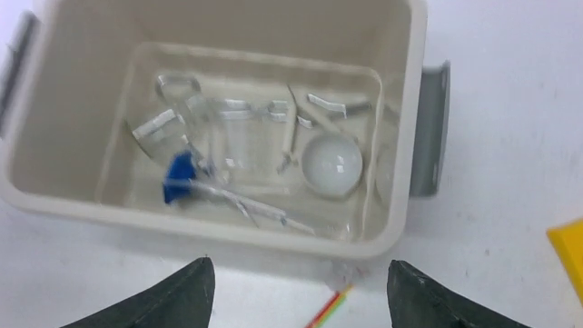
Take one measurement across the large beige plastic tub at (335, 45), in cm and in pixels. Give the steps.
True size ≈ 29.1 cm
Opposite edges: (17, 91), (414, 132)
Size in pixels = √((414 - 17)² + (132 - 91)²) = 399 px
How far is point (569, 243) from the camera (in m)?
0.383
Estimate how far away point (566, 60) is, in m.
0.435
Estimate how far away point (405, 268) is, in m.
0.130
